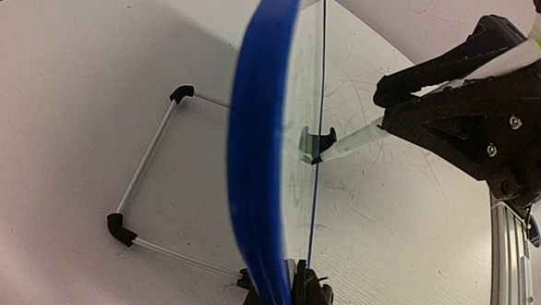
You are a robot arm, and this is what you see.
> Horizontal and vertical move so the jaws point at the board at x=263, y=136? Measure in m.
left 0.00, then up 0.07
